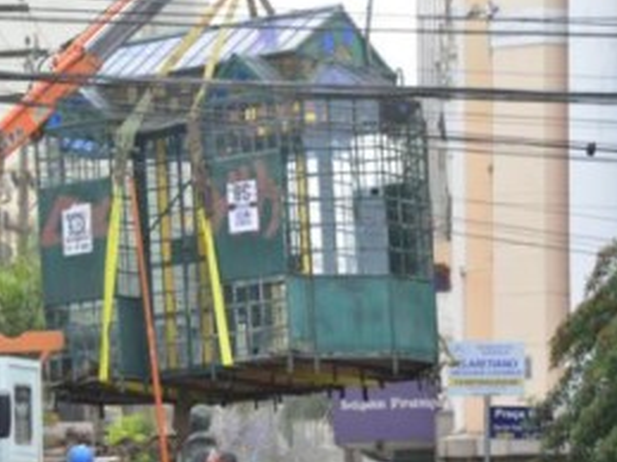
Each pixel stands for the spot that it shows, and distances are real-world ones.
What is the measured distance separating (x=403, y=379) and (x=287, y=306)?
3.12 m

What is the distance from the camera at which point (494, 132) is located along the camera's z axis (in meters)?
51.3

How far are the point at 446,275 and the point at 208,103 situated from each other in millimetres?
34296

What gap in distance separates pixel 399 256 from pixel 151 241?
242 centimetres

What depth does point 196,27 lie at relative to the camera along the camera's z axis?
108 ft

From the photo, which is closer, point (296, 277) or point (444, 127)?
point (296, 277)

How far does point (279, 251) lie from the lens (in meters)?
31.7

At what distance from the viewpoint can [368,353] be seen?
1276 inches

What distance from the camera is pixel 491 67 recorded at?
50252mm

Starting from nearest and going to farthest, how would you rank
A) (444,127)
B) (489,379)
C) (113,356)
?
(489,379)
(113,356)
(444,127)

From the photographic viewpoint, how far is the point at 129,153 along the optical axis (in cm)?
3253

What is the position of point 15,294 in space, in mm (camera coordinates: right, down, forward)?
(-5288, 1139, 60624)

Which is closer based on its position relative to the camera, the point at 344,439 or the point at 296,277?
the point at 296,277

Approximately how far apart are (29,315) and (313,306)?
28.6m

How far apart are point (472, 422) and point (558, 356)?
20736mm

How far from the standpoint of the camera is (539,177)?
49.4 m

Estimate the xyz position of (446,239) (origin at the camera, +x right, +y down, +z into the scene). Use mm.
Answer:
(2638, 160, 64447)

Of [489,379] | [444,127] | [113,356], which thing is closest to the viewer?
[489,379]

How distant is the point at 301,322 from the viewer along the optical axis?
31.8 metres

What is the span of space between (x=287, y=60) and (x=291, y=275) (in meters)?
2.19

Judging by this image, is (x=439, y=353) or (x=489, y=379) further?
(x=439, y=353)

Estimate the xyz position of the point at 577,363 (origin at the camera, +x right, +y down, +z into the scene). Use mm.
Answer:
(2635, 1295, 33068)

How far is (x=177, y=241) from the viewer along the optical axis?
3260 cm
